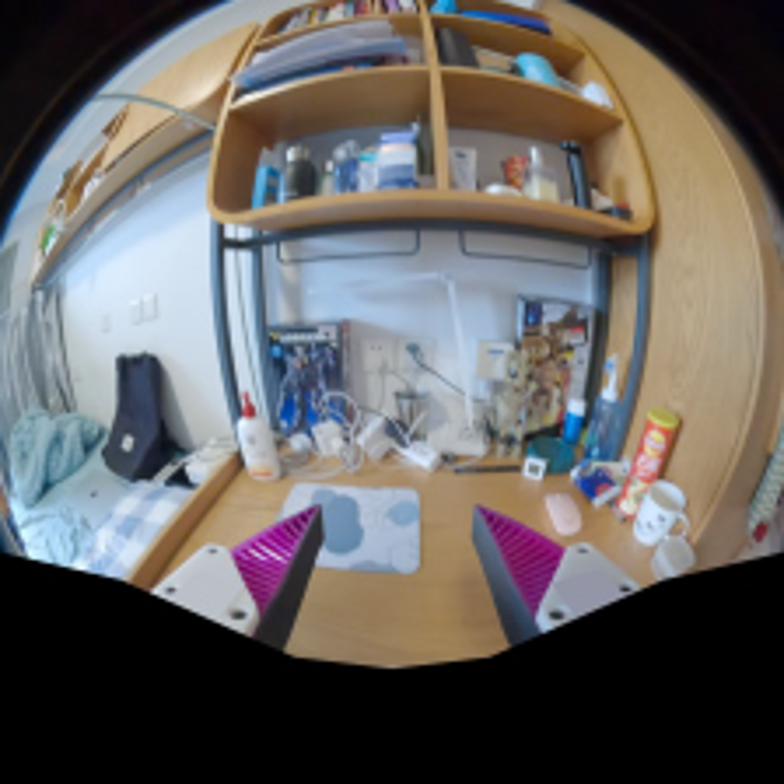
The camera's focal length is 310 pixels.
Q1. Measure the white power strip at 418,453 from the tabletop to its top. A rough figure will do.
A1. 2 inches

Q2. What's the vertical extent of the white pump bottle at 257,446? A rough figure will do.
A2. 7 inches

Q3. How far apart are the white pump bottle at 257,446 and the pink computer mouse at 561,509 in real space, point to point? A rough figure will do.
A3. 24 inches

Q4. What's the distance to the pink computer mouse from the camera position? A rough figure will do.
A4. 19 inches

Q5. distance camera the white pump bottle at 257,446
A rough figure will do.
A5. 23 inches

